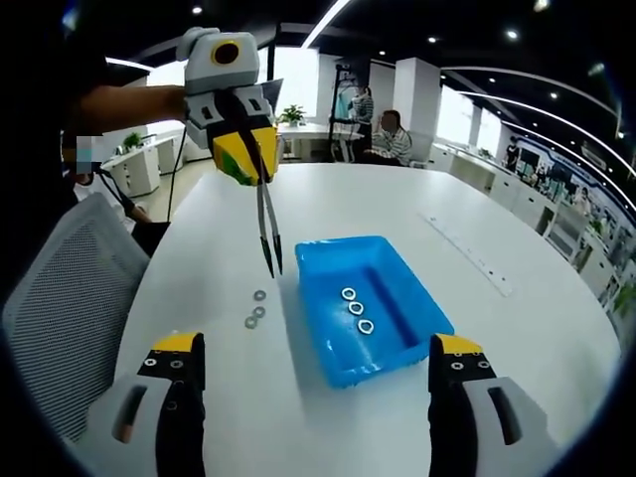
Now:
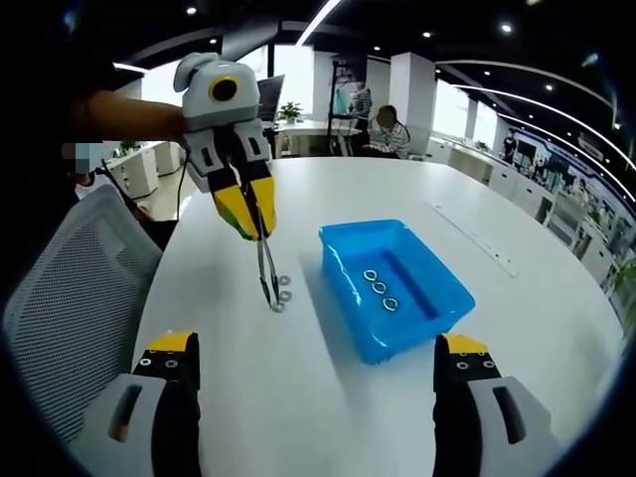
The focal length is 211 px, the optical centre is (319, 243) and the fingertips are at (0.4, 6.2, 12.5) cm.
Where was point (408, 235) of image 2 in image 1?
[392, 253]
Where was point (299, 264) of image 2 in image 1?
[276, 279]
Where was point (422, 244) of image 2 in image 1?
[404, 264]
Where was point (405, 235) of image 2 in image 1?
[389, 252]
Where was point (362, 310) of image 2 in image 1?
[332, 333]
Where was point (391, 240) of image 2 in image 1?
[374, 257]
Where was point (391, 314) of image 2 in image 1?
[365, 337]
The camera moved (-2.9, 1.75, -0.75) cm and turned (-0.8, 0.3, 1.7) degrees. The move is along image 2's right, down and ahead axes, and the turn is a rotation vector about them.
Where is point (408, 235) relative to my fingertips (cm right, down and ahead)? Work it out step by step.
Same point in image 1: (392, 253)
Lens distortion: too large to triangulate
Estimated depth: about 26.5 cm
Right of the camera: about 12.0 cm
Down from the camera: about -1.1 cm
From the fingertips = (right, down, depth) - fingertips = (12.0, -1.1, 26.5) - (0.4, 6.2, 12.5) = (11.6, -7.3, 14.0) cm
If I closed now, would that point be between the fingertips? no
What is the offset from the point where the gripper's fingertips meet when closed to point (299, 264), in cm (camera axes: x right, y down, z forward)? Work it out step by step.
Same point in image 1: (276, 279)
Lens distortion: small
With the camera's turn undone = (276, 279) rotated by (0.8, -0.3, -1.7) degrees = (276, 277)
Shift in x = 276 - 299 = -23 px
Pixels from centre = 276 - 319 = -43 px
Depth = (focal length * move right - pixels from centre * move ahead) / shift = (211 * (-2.9) - (-43) * (-0.75)) / (-23) = (-611.9 - 32.25) / (-23) = -644.15 / (-23) = 28.0 cm
Right of the camera = (x - centre x) * depth / focal length = (299 - 319) * 28.0 / 211 = -2.7 cm
Down from the camera = (y - centre y) * depth / focal length = (264 - 243) * 28.0 / 211 = 2.8 cm
From the fingertips = (right, down, depth) - fingertips = (-2.7, 2.8, 28.0) - (0.4, 6.2, 12.5) = (-3.1, -3.4, 15.5) cm
If I closed now, would that point be between the fingertips? no
